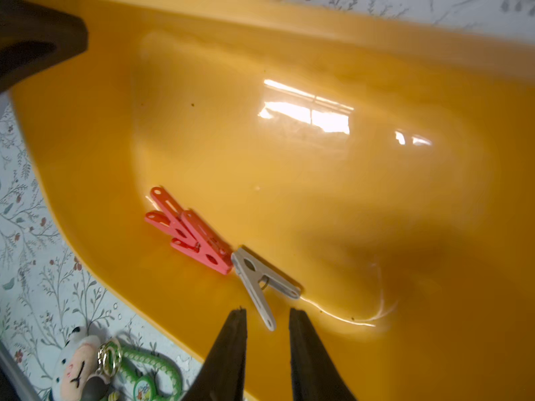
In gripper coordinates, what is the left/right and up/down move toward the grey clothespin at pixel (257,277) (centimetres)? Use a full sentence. Aligning the claw with the grey clothespin at pixel (257,277) in the tool frame takes 0.8 centimetres to the left and 3.3 centimetres down.
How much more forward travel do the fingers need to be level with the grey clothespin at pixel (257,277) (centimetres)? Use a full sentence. The grey clothespin at pixel (257,277) lies ahead of the gripper tips, along the gripper axis, by 5.7 centimetres.
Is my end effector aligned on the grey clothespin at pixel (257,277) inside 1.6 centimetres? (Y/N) N.
